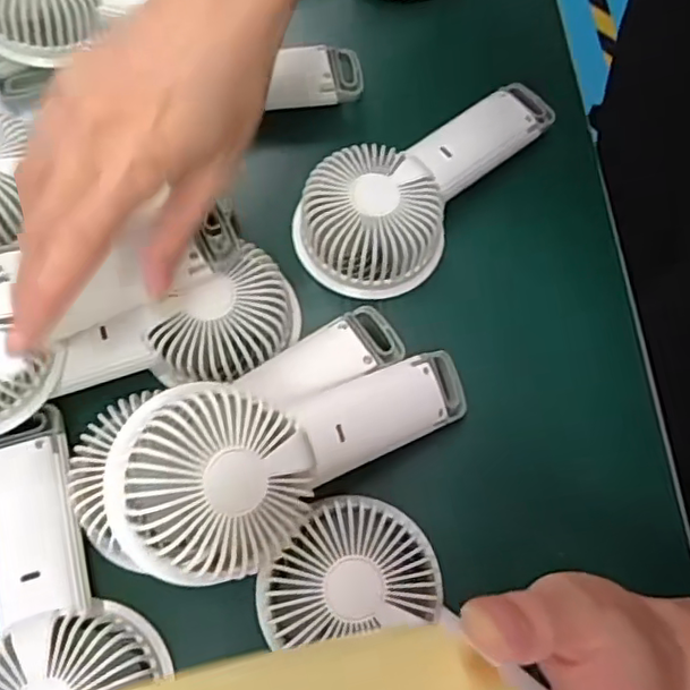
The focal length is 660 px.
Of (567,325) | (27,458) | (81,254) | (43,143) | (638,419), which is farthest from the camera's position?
(567,325)

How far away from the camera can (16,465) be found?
32.1 centimetres

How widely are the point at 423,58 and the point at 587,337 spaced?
0.779 ft

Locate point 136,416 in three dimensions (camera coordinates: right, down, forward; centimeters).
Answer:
(-9.3, 3.2, 29.2)

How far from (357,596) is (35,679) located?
14.0cm

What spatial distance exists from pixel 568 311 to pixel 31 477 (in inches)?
12.58

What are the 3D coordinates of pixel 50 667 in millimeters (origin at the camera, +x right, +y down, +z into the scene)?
(-125, 138, 279)

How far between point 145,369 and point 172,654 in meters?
0.142

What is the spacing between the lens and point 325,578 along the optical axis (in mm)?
295

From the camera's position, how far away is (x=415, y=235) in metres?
0.372

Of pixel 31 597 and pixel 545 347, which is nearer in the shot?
pixel 31 597

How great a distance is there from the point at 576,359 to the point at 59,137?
0.989 feet

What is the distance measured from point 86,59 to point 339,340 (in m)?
0.176

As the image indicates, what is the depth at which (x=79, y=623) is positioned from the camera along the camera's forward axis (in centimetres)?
29.3

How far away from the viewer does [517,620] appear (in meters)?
0.181

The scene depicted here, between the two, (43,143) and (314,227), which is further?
(314,227)

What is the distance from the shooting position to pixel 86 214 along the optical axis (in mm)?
250

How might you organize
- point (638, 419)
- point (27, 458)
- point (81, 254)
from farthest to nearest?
point (638, 419), point (27, 458), point (81, 254)

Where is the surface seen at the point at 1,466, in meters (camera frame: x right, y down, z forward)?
(-0.168, 0.059, 0.321)

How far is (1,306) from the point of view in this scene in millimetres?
303

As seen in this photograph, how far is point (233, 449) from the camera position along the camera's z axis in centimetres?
27.9

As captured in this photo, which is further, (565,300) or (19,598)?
(565,300)

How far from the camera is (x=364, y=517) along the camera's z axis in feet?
1.070
